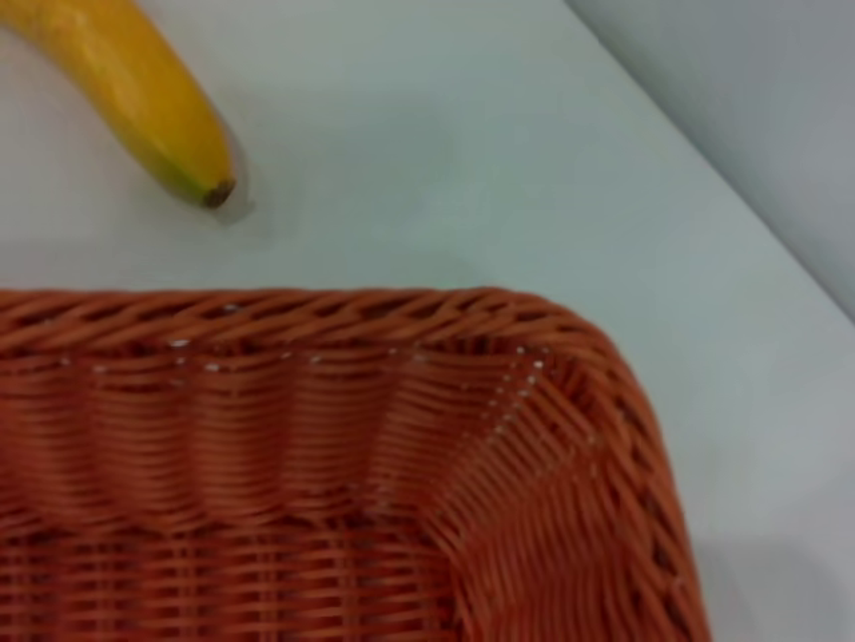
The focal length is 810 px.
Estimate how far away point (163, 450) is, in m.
0.214
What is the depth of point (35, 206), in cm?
28.2
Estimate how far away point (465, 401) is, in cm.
22.1
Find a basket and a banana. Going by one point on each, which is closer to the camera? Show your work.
Basket: pixel (281, 464), depth ≈ 23.2 cm
Banana: pixel (104, 43), depth ≈ 27.0 cm
Depths: 23.2 < 27.0
Closer: basket
